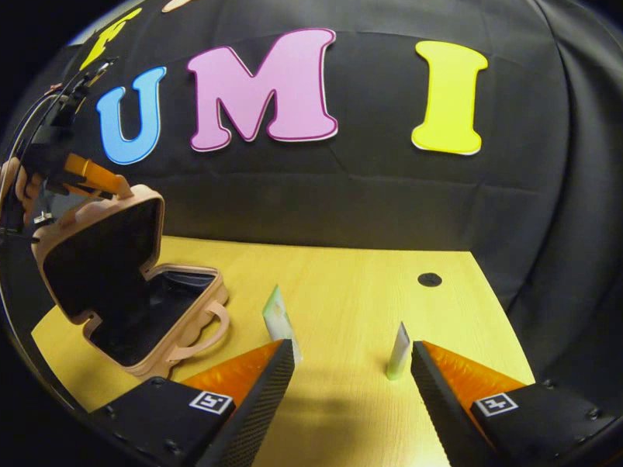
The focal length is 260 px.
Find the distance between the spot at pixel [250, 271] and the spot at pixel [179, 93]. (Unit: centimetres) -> A straight line from the spot at pixel [250, 271] to the spot at pixel [179, 93] would be 55.2 centimetres long.
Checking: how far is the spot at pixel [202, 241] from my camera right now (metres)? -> The distance between the lens and the spot at pixel [202, 241] is 0.790 metres.
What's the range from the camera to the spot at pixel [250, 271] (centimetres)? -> The camera is separated from the spot at pixel [250, 271] by 59.4 centimetres.
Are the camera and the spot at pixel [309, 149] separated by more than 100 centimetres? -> No.
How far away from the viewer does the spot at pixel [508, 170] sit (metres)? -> From where the picture was taken, the spot at pixel [508, 170] is about 0.423 metres away.
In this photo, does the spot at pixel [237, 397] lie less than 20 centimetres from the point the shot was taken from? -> Yes.
